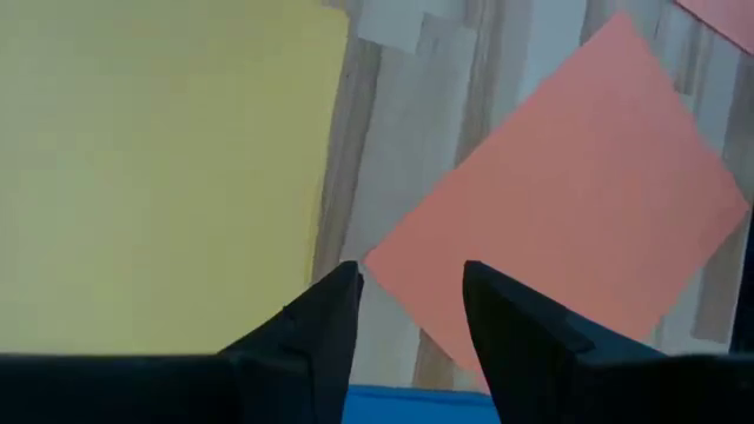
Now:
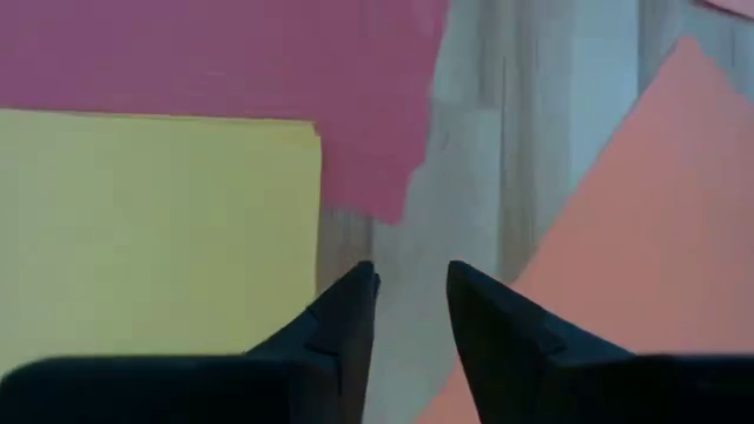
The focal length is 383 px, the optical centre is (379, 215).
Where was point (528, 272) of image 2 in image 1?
[478, 151]
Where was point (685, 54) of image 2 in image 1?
[620, 22]
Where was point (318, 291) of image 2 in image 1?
[328, 126]
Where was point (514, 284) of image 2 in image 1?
[466, 157]
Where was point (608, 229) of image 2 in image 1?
[541, 135]
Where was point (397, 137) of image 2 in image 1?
[400, 32]
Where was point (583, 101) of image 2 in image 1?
[539, 39]
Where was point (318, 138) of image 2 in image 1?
[347, 19]
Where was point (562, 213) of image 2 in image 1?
[510, 116]
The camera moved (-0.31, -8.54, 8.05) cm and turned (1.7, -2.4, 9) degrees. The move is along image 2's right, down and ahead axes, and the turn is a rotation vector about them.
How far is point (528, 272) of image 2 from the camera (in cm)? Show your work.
Same point in image 1: (478, 151)
Lens distortion: small
Without the rotation = (478, 151) rotated by (-1.7, 2.4, -9) degrees = (484, 146)
Disparity in y = 146 - 272 = -126 px
Pixels from centre = 146 - 215 = -69 px
Depth = (focal length * move down - pixels from centre * move ahead) / disparity = (383 * (-8.54) - (-69) * 8.05) / (-126) = (-3270.82 - (-555.45)) / (-126) = -2715.37 / (-126) = 21.6 cm
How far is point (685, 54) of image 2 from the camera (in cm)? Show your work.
Same point in image 1: (620, 22)
Lens distortion: small
Without the rotation = (620, 22) rotated by (-1.7, 2.4, -9) degrees = (606, -5)
Disparity in x = 606 - 685 = -79 px
Pixels from centre = 606 - 379 = 227 px
Depth = (focal length * move right - pixels from centre * move ahead) / disparity = (383 * (-0.31) - 227 * 8.05) / (-79) = (-118.73 - 1827.35) / (-79) = -1946.08 / (-79) = 24.6 cm
